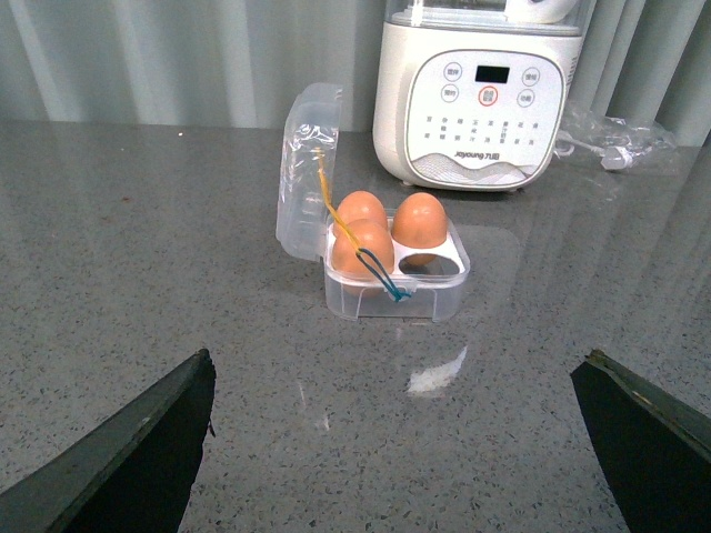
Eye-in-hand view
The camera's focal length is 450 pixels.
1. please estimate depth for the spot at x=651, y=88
Somewhere near 69 centimeters.
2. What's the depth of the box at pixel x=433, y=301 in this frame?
Somewhere near 30 centimeters.
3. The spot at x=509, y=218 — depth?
Its depth is about 46 centimeters.
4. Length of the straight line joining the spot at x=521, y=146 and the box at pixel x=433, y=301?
Around 24 centimeters, point to point.
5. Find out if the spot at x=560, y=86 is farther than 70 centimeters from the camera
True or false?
False.
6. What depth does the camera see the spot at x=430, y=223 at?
I'd say 32 centimeters.
